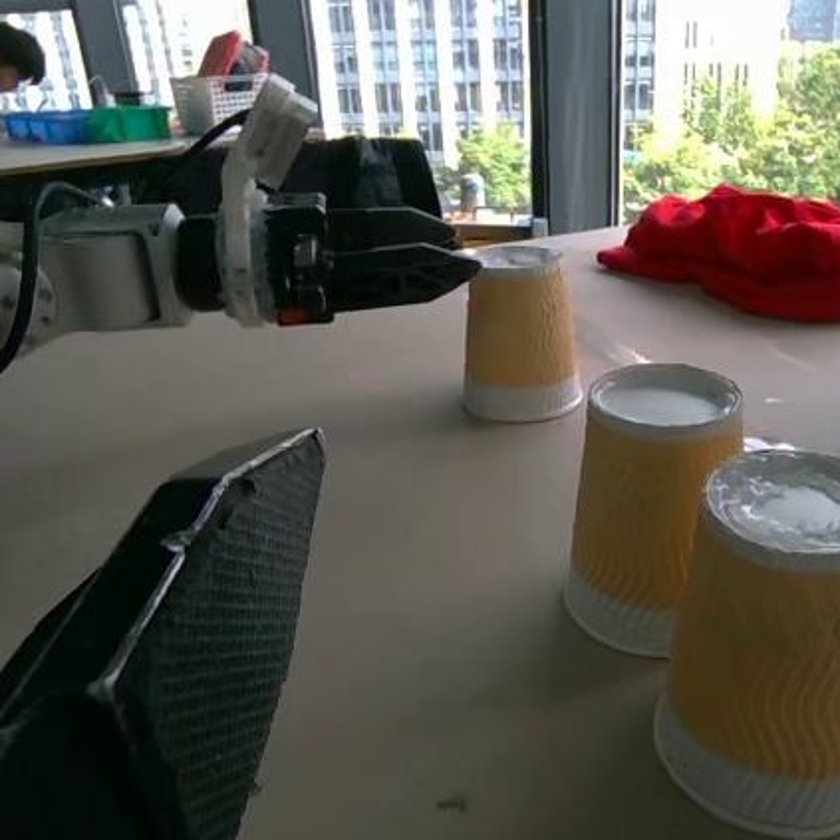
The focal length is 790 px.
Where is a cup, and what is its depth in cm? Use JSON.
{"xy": [666, 421], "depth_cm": 25.5}
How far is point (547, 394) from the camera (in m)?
0.43
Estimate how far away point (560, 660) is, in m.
0.27
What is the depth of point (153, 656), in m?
0.06
